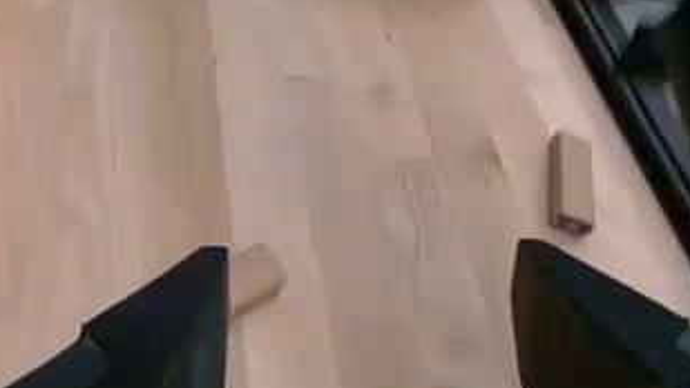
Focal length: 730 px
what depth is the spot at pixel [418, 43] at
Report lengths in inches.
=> From the lens, the spot at pixel [418, 43] is about 21.4 in away.
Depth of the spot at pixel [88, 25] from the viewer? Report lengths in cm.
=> Measured from the camera, the spot at pixel [88, 25] is 45.0 cm away.
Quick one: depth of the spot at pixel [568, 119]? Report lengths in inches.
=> Along the camera's viewing axis, the spot at pixel [568, 119] is 21.4 in out.
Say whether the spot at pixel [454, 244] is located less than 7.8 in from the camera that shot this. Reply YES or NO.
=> NO.
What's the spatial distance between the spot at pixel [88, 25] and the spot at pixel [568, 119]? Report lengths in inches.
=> The straight-line distance between the spot at pixel [88, 25] and the spot at pixel [568, 119] is 13.6 in.
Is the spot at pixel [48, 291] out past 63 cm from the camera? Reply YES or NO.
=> NO.
